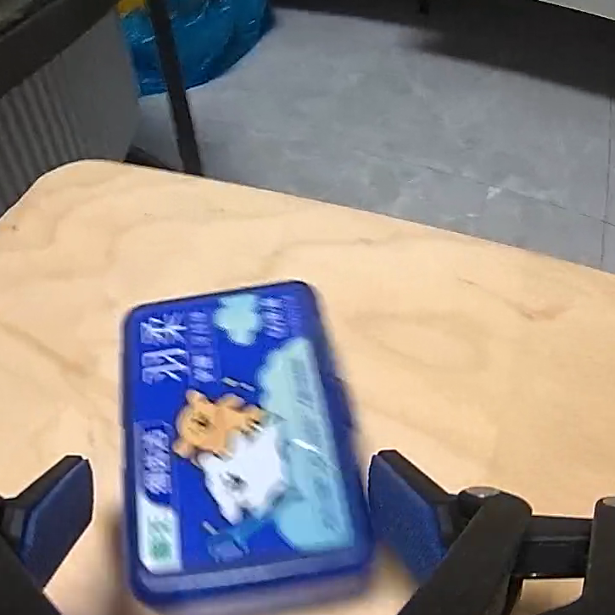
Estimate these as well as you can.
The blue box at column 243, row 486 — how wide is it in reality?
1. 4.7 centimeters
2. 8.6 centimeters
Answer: 1.
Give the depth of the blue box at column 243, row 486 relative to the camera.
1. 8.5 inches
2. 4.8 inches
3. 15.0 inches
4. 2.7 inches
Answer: 2.
